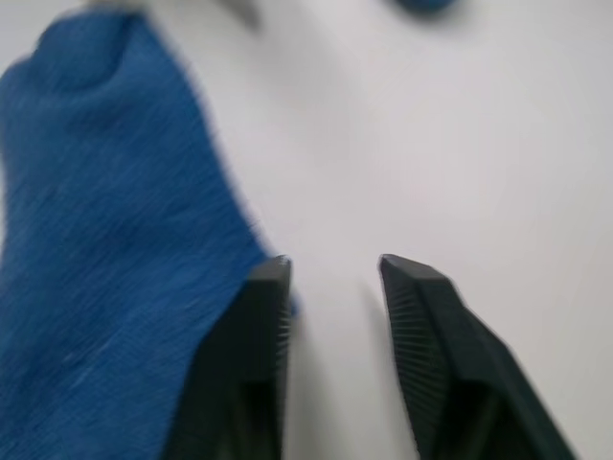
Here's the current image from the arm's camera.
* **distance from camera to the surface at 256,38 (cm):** 18
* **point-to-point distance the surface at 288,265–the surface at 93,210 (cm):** 6
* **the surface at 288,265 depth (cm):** 9
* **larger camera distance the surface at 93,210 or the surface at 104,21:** surface at 104,21
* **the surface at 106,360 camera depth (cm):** 9
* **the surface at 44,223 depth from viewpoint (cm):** 10
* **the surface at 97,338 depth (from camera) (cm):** 9
